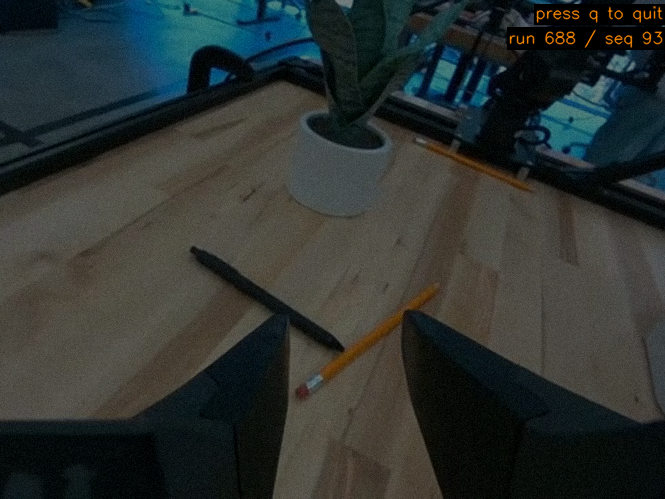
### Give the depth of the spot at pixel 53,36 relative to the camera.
Roughly 3003 mm from the viewpoint.

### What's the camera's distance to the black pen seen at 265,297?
Its depth is about 337 mm.

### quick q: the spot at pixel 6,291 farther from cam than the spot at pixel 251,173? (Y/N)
N

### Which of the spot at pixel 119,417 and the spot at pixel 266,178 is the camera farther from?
Farther: the spot at pixel 266,178

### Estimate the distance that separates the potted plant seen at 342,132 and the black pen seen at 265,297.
Looks like 196 mm.

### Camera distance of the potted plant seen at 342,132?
Roughly 446 mm.

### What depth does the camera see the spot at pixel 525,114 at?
679 mm or so.

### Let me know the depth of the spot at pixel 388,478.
Its depth is about 260 mm.

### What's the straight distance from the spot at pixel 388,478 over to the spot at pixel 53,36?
roughly 3754 mm

